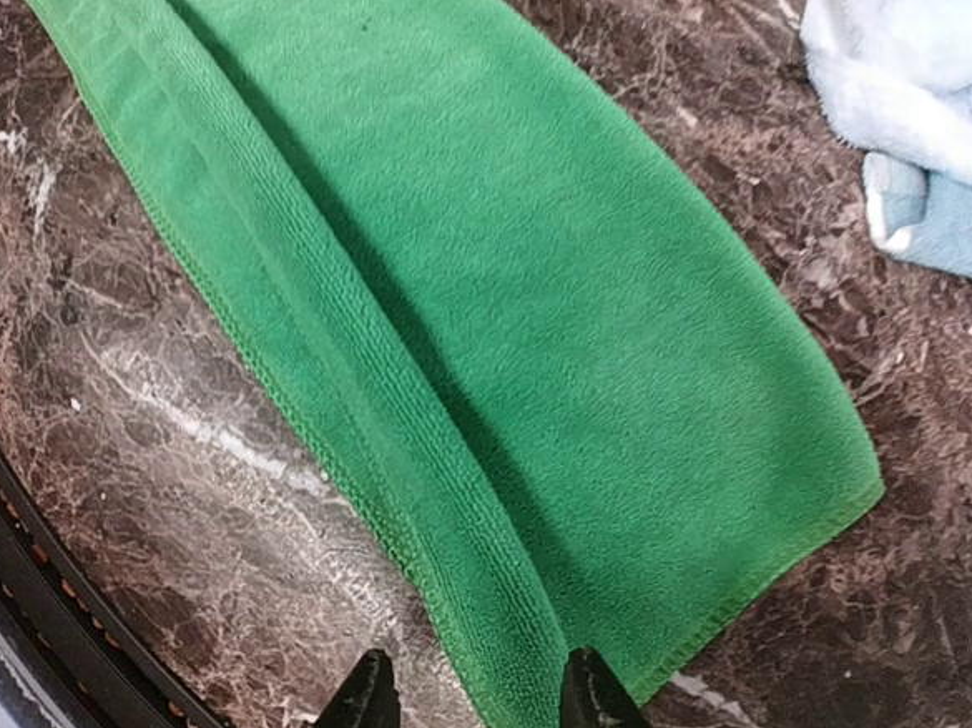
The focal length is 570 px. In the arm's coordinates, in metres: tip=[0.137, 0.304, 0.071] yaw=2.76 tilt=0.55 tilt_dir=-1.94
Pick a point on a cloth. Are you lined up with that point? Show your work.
Cloth: pixel (916, 68)
Where the gripper would land: (481, 611)
Error right in the picture: about 0.160 m
Error up in the picture: about 0.171 m
Picture right, in the arm's axes = (cos(yaw), sin(yaw)) = (cos(2.76), sin(2.76)) = (-0.928, 0.372)
Picture up, in the arm's axes = (-sin(yaw), cos(yaw)) = (-0.372, -0.928)
Move = error right * picture right + error up * picture up = 0.160 * (-0.928, 0.372) + 0.171 * (-0.372, -0.928) = (-0.212, -0.099) m
Target = tip + move = (0.137, 0.304) + (-0.212, -0.099) = (-0.075, 0.205) m
Distance to move = sqrt((-0.212)^2 + (-0.099)^2) = 0.234 m
Lined up (within 0.02 m)? 0.234 >= 0.02, so no
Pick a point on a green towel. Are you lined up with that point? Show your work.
Green towel: pixel (520, 339)
Where the gripper would land: (481, 611)
Error right in the picture: about 0.011 m
Error up in the picture: about 0.071 m
Picture right, in the arm's axes = (cos(yaw), sin(yaw)) = (cos(2.76), sin(2.76)) = (-0.928, 0.372)
Picture up, in the arm's axes = (-sin(yaw), cos(yaw)) = (-0.372, -0.928)
Move = error right * picture right + error up * picture up = 0.011 * (-0.928, 0.372) + 0.071 * (-0.372, -0.928) = (-0.037, -0.062) m
Target = tip + move = (0.137, 0.304) + (-0.037, -0.062) = (0.100, 0.242) m
Distance to move = sqrt((-0.037)^2 + (-0.062)^2) = 0.072 m
Lined up (within 0.02 m)? 0.072 >= 0.02, so no
